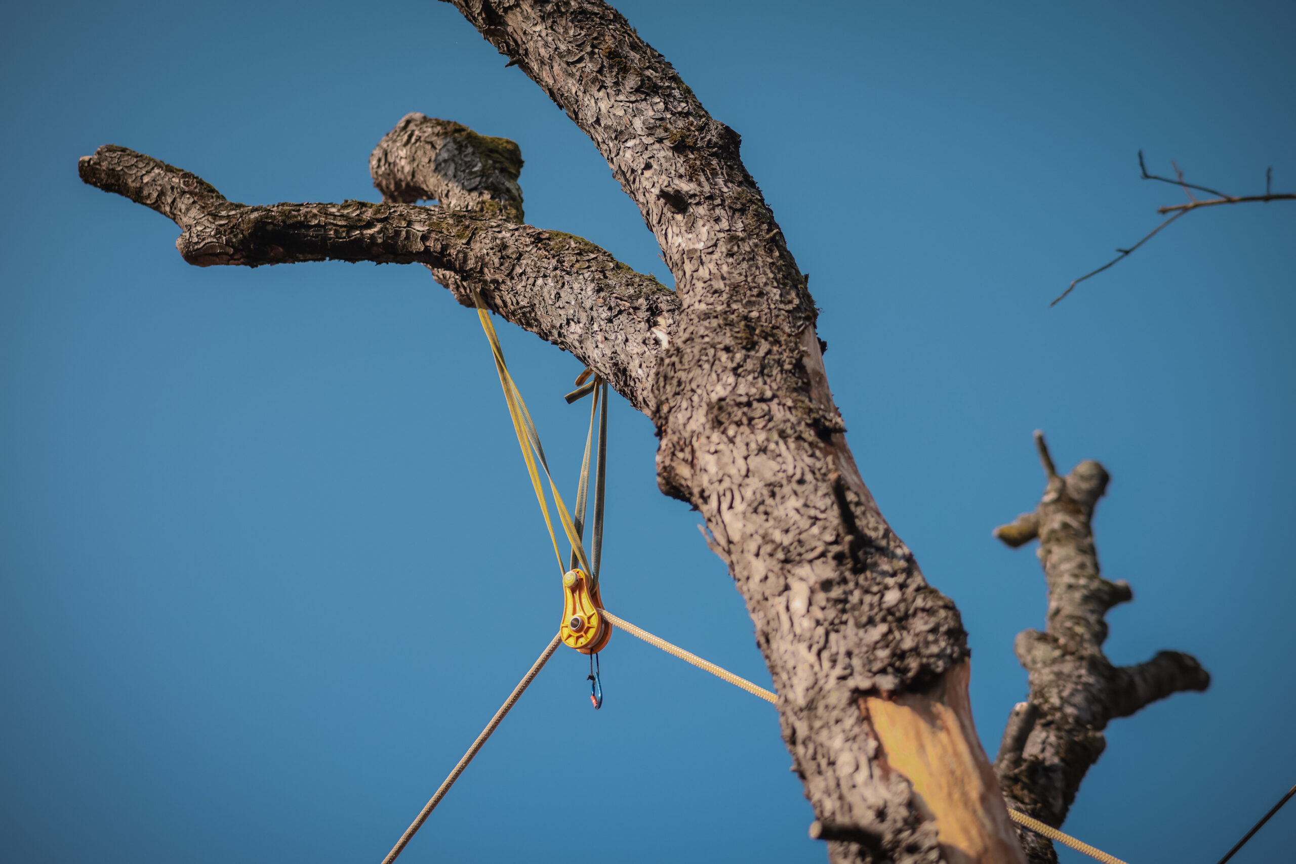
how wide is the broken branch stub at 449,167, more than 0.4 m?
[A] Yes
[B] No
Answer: [B]
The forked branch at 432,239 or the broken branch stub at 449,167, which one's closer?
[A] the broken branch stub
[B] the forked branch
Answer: [B]
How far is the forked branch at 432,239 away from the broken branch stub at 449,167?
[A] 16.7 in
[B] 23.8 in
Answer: [A]
